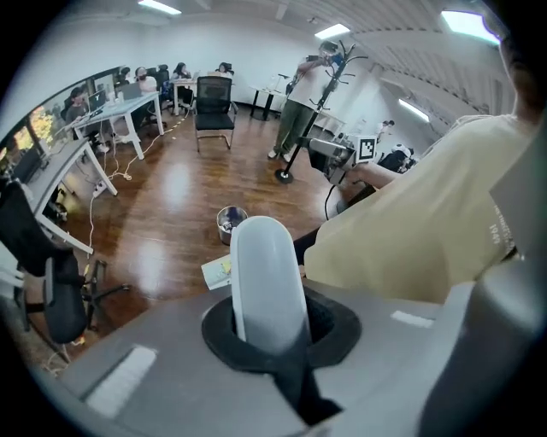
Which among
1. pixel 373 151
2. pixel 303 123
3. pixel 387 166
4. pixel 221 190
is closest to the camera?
pixel 373 151

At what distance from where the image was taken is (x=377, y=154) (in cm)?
205.8

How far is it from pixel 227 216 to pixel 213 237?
258 millimetres

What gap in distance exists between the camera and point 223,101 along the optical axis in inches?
54.28

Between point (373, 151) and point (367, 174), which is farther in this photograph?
point (367, 174)

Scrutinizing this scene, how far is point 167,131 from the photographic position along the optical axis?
5.458 ft

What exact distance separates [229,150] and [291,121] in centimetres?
102.2

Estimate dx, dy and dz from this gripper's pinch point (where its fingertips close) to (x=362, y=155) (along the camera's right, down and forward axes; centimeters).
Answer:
(20.8, -19.8, 15.9)

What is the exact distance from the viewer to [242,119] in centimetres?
260.6

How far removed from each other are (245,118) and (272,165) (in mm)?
1863

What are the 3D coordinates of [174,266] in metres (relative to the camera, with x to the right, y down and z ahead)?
(-0.830, 0.437, 0.859)

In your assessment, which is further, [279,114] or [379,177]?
[279,114]

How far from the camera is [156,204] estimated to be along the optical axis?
1.049 metres

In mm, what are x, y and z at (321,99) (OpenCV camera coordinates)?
(459, -1145, 993)

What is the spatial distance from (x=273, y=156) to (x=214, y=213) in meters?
1.356

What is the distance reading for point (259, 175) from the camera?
67.75 inches

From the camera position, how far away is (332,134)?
4.270 metres

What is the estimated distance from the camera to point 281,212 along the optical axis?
4.946 feet

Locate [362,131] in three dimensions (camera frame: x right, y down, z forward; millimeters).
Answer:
(3300, -3151, 3839)

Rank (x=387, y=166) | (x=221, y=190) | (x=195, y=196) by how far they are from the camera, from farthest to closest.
(x=387, y=166) > (x=221, y=190) > (x=195, y=196)

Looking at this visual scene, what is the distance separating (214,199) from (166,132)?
1.818 meters

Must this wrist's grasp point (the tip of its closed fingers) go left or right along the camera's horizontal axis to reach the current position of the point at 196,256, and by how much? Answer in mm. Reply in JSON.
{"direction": "left", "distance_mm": 684}

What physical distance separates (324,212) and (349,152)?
1.557 metres

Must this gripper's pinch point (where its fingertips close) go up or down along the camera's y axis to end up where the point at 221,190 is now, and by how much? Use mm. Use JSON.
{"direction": "up", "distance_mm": 318}

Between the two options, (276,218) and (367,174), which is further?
(276,218)

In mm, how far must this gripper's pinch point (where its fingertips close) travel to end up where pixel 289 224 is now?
1354

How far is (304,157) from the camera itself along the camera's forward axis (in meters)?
2.425
